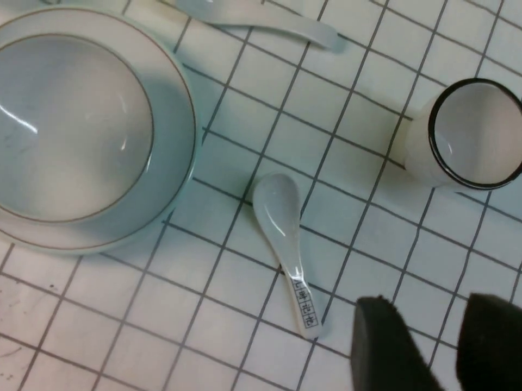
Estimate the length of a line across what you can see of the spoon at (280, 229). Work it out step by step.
Actual span: about 12.0 cm
Edge pixels: (271, 174), (298, 326)
Span in the image = sqrt((298 - 271)^2 + (326 - 174)^2) = 154 px
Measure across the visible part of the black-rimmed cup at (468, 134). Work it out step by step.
Actual span: about 7.7 cm
Edge pixels: (468, 79), (468, 189)
Span in the image = 189 - 79 = 110 px
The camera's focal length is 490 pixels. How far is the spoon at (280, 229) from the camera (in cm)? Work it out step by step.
Depth = focal length * actual span / span in the image = 490 * 12.0 / 154 = 38.2 cm
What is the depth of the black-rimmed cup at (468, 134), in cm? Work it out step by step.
Depth = focal length * actual span / span in the image = 490 * 7.7 / 110 = 34.3 cm
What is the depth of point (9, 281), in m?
0.354
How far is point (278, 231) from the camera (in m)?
0.376
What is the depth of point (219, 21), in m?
0.392
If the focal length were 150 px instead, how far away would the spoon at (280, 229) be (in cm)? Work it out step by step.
Depth = focal length * actual span / span in the image = 150 * 12.0 / 154 = 11.7 cm
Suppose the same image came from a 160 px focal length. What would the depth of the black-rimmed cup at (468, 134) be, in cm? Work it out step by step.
Depth = focal length * actual span / span in the image = 160 * 7.7 / 110 = 11.2 cm
